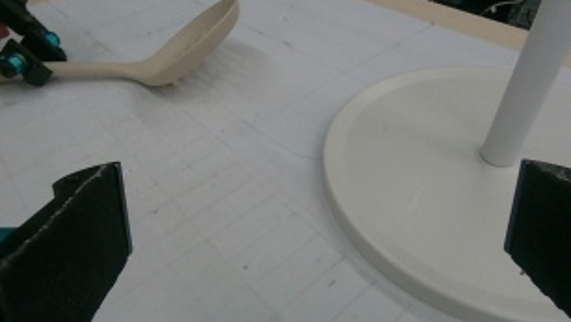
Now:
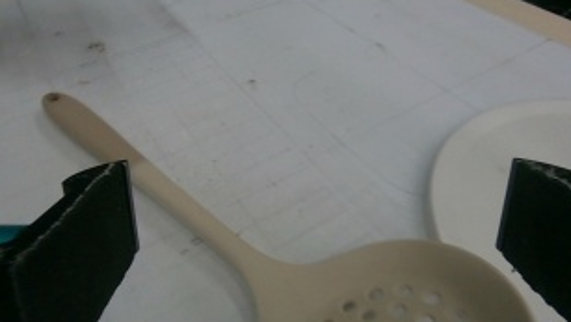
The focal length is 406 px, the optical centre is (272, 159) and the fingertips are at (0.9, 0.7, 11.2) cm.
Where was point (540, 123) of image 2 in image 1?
[419, 89]
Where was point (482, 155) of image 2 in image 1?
[369, 119]
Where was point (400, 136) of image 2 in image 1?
[302, 114]
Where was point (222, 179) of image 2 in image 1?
[141, 168]
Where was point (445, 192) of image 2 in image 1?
[335, 152]
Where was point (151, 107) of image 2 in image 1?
[76, 117]
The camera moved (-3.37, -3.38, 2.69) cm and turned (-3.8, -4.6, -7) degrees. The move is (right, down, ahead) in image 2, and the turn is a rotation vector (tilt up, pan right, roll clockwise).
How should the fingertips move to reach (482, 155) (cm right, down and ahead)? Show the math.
In image 1: (369, 119)
Lens distortion: small
Without the rotation = (369, 119) rotated by (3.8, 4.6, 7) degrees = (411, 105)
Shift in x = 411 - 482 = -71 px
Pixels from centre = 411 - 272 = 139 px
Depth = (focal length * move right - pixels from centre * move ahead) / shift = (406 * (-3.37) - 139 * 2.69) / (-71) = (-1368.22 - 373.91) / (-71) = -1742.13 / (-71) = 24.5 cm
Right of the camera = (x - centre x) * depth / focal length = (482 - 272) * 24.5 / 406 = 12.7 cm
Down from the camera = (y - centre y) * depth / focal length = (155 - 159) * 24.5 / 406 = -0.2 cm
Offset = (right, down, depth) - fingertips = (12.7, -0.2, 24.5) - (0.9, 0.7, 11.2) = (11.8, -0.9, 13.3) cm
Between the fingers? no
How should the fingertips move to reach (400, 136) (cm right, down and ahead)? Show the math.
In image 1: (302, 114)
Lens distortion: small
Without the rotation = (302, 114) rotated by (3.8, 4.6, 7) degrees = (342, 92)
Shift in x = 342 - 400 = -58 px
Pixels from centre = 342 - 272 = 70 px
Depth = (focal length * move right - pixels from centre * move ahead) / shift = (406 * (-3.37) - 70 * 2.69) / (-58) = (-1368.22 - 188.3) / (-58) = -1556.52 / (-58) = 26.8 cm
Right of the camera = (x - centre x) * depth / focal length = (400 - 272) * 26.8 / 406 = 8.4 cm
Down from the camera = (y - centre y) * depth / focal length = (136 - 159) * 26.8 / 406 = -1.5 cm
Offset = (right, down, depth) - fingertips = (8.4, -1.5, 26.8) - (0.9, 0.7, 11.2) = (7.5, -2.2, 15.6) cm
Between the fingers? no
